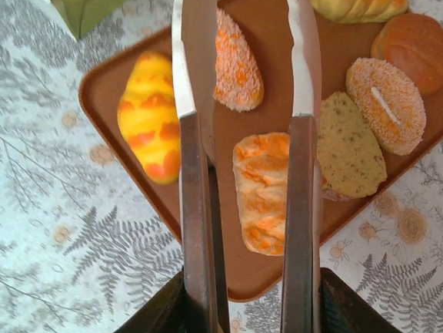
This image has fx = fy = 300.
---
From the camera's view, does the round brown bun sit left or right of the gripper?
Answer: Right.
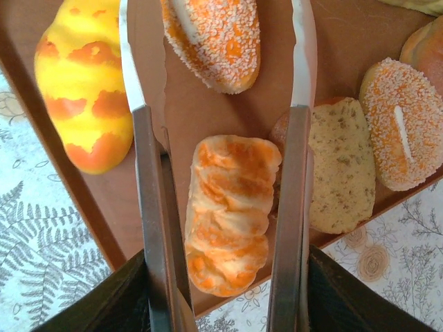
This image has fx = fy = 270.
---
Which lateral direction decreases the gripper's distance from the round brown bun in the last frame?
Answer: Right.
